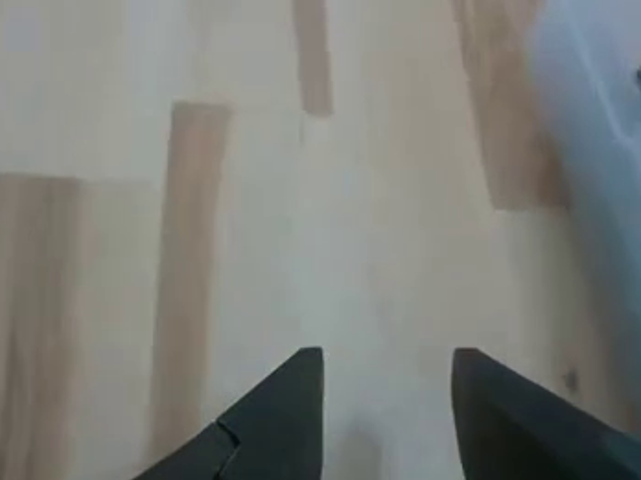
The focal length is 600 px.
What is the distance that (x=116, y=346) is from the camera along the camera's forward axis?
126mm

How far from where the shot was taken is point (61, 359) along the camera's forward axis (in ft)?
0.403

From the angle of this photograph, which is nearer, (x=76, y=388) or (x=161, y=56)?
(x=76, y=388)

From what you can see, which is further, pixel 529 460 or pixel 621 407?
pixel 621 407

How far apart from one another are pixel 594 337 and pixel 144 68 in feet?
0.452

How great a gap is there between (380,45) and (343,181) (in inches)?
2.10

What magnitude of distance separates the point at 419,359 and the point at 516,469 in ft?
0.209

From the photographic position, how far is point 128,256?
0.136 metres

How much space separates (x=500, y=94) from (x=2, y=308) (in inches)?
5.86

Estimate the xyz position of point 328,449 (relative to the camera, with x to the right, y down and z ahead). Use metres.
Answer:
(0.002, 0.045, 0.125)

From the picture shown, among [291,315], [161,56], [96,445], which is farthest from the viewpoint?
[161,56]

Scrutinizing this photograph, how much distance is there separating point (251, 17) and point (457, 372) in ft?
0.416

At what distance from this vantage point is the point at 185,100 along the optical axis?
160 mm

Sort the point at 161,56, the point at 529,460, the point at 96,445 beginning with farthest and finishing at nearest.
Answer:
the point at 161,56 > the point at 96,445 > the point at 529,460

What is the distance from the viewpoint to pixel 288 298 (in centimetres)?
13.9

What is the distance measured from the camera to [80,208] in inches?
5.50

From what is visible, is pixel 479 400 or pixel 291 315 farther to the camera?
pixel 291 315

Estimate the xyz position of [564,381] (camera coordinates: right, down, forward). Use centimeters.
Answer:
(6.0, 3.5, 14.4)

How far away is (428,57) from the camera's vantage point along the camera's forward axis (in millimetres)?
187

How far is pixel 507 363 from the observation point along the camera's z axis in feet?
0.469

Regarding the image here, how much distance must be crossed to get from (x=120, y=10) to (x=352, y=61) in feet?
0.220

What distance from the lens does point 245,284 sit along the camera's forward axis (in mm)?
139

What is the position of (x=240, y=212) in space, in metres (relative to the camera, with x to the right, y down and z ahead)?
(-0.020, -0.007, 0.148)
